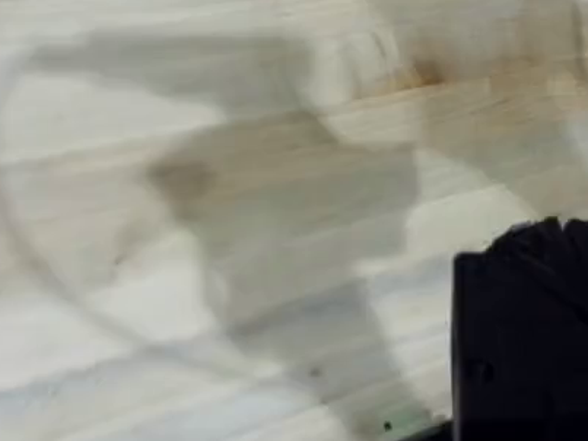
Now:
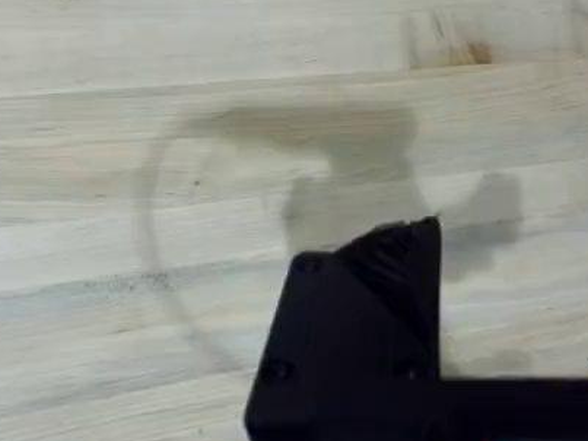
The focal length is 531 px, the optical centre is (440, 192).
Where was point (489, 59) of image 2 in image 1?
[439, 78]
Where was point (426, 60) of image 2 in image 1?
[371, 87]
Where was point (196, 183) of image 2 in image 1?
[117, 262]
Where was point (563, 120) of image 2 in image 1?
[519, 135]
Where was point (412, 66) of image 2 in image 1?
[355, 96]
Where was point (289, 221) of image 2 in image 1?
[235, 286]
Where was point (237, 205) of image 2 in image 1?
[171, 279]
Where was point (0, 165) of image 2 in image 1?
out of view
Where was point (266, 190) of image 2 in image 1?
[203, 257]
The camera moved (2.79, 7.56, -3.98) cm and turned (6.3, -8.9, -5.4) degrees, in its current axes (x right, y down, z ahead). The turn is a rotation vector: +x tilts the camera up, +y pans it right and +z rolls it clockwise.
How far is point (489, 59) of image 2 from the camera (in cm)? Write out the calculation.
Same point in image 1: (439, 78)
Lens distortion: small
Corrected for the turn = (439, 78) rotated by (-6.3, 8.9, 5.4) degrees = (529, 141)
Disparity in y = 141 - 59 = 82 px
Pixels from centre = 141 - 192 = -51 px
Depth = (focal length · move down - pixels from centre · move ahead) / disparity = (531 · 7.56 - (-51) · (-3.98)) / 82 = (4014.36 - 202.98) / 82 = 3811.38 / 82 = 46.5 cm
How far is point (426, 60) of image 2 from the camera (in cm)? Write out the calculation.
Same point in image 1: (371, 87)
Lens distortion: small
Corrected for the turn = (371, 87) rotated by (-6.3, 8.9, 5.4) degrees = (461, 145)
Disparity in y = 145 - 60 = 85 px
Pixels from centre = 145 - 192 = -47 px
Depth = (focal length · move down - pixels from centre · move ahead) / disparity = (531 · 7.56 - (-47) · (-3.98)) / 85 = (4014.36 - 187.06) / 85 = 3827.3 / 85 = 45.0 cm
